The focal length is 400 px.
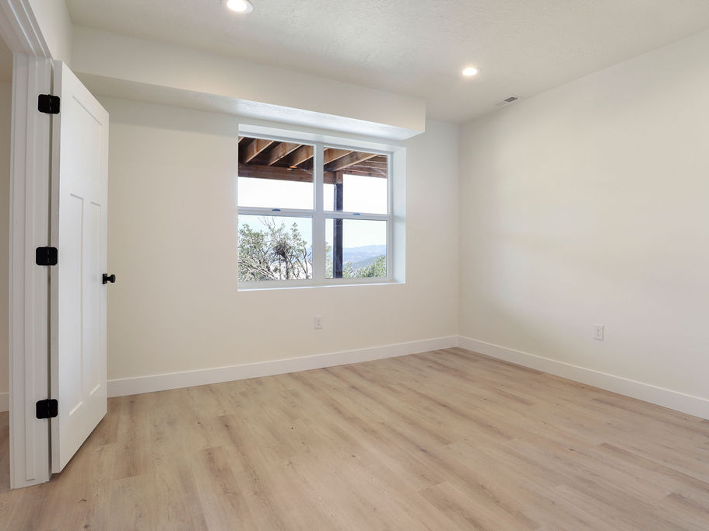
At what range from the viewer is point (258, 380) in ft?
11.2

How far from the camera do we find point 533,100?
12.3ft

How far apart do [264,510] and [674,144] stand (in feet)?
11.1

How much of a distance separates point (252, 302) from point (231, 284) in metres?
0.23

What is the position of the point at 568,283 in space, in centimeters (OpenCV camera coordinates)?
(187, 16, 348)

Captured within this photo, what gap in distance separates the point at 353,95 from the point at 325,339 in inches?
88.4

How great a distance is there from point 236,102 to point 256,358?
2.12 metres

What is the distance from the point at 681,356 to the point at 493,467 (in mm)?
1758

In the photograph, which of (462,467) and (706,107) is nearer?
(462,467)

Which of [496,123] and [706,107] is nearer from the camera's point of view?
[706,107]

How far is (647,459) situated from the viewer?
2.08 metres

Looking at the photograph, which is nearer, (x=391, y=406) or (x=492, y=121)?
(x=391, y=406)

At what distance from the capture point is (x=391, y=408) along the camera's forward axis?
9.21ft

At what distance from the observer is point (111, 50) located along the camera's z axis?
2671 mm

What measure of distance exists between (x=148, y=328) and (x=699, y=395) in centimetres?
396

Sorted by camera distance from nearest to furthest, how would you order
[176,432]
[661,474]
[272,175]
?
1. [661,474]
2. [176,432]
3. [272,175]

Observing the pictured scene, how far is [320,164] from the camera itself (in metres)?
4.07

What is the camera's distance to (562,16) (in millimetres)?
2460

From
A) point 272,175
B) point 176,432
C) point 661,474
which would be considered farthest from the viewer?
point 272,175

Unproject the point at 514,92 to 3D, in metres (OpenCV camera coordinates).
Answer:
(1.47, -1.59, 3.67)

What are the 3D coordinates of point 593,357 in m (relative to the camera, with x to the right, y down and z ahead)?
(1.96, 0.76, 3.27)

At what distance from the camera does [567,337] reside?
11.4ft

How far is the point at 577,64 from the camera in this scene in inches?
121
